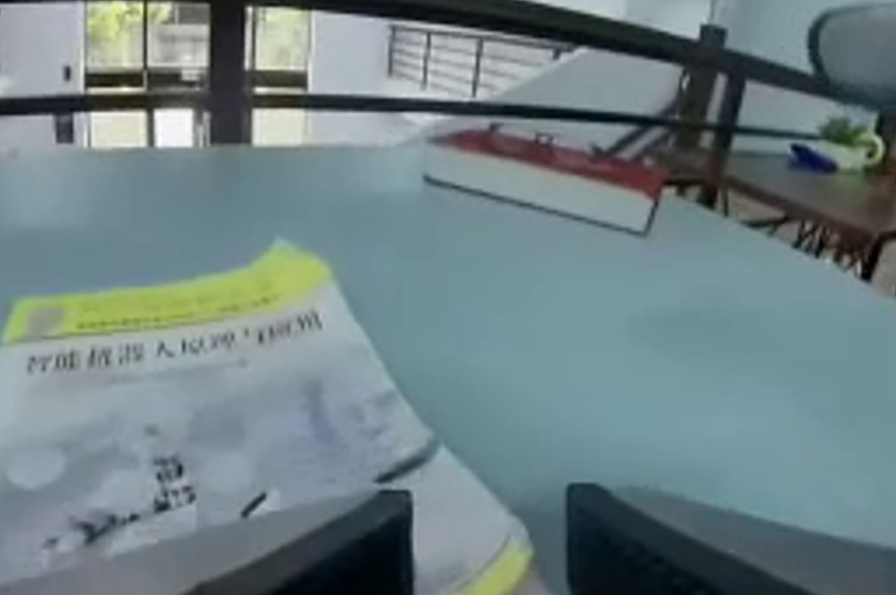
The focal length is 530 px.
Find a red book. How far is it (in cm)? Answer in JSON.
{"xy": [568, 180], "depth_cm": 58.1}
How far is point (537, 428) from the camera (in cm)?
26.0
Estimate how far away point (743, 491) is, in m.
0.231
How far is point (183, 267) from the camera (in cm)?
35.7
